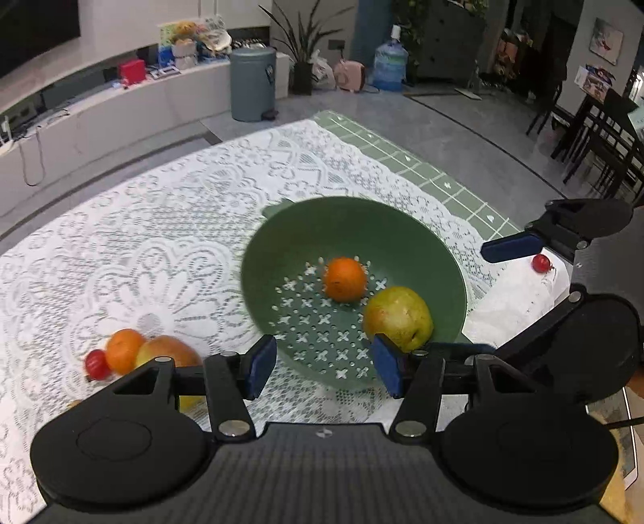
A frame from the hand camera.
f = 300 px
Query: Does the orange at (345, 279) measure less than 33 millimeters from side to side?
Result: no
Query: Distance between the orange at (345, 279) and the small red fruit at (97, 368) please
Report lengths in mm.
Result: approx. 269 millimeters
